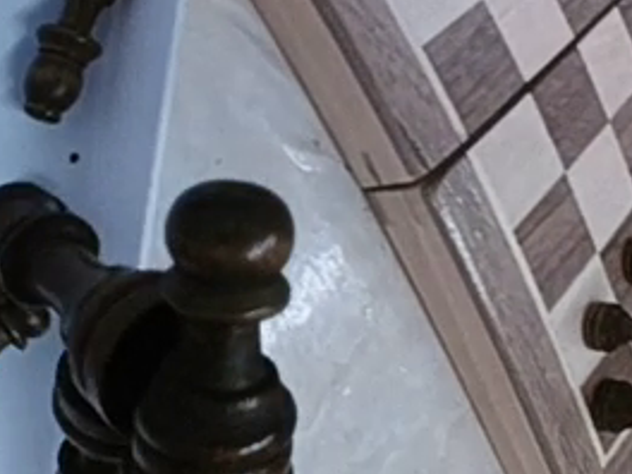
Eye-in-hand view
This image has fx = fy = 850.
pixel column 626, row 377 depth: 10.7in
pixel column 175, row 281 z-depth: 2.9in
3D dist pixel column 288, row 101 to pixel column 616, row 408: 5.6in
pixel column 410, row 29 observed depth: 8.5in
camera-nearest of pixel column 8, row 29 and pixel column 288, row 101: pixel column 8, row 29
